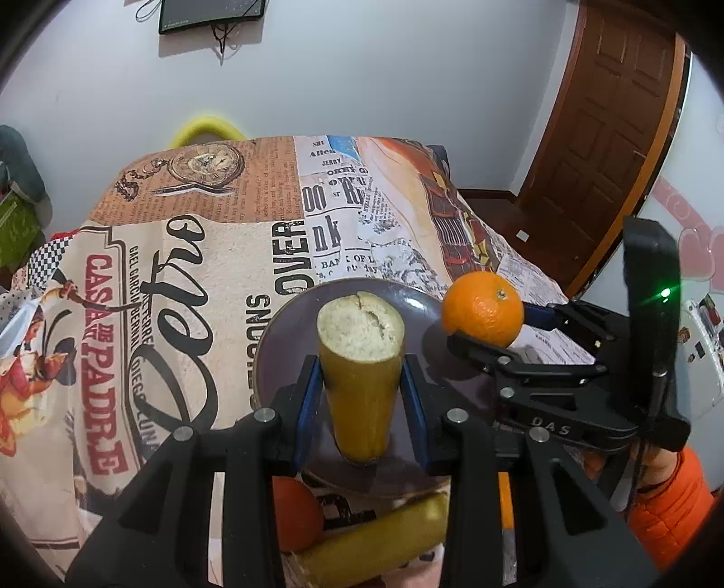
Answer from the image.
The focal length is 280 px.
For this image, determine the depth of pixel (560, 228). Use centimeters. 158.1
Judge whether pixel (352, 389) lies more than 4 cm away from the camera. yes
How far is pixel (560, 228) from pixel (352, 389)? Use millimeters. 2102
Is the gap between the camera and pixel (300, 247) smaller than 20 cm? no
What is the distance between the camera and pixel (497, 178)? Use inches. 70.2
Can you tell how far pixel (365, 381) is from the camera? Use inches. 3.9
